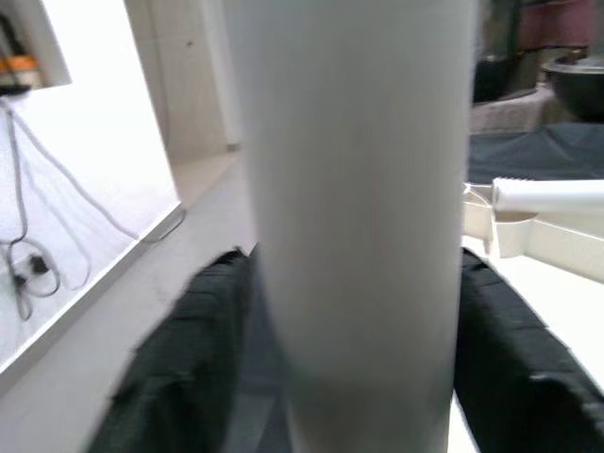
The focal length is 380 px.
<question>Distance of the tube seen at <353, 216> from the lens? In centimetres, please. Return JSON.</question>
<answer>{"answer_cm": 6}</answer>
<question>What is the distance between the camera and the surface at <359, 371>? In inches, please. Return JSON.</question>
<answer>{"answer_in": 3}</answer>
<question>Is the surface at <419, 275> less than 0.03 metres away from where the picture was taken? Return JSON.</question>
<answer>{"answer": false}</answer>
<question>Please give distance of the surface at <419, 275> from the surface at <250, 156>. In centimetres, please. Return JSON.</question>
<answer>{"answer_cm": 3}</answer>
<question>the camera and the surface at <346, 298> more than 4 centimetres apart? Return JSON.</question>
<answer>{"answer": true}</answer>
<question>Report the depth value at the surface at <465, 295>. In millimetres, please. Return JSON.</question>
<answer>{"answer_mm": 73}</answer>
